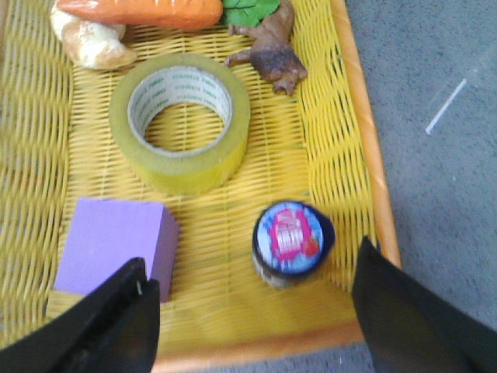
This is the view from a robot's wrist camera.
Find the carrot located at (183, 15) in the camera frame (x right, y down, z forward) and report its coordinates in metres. (-0.057, -0.148, 0.352)
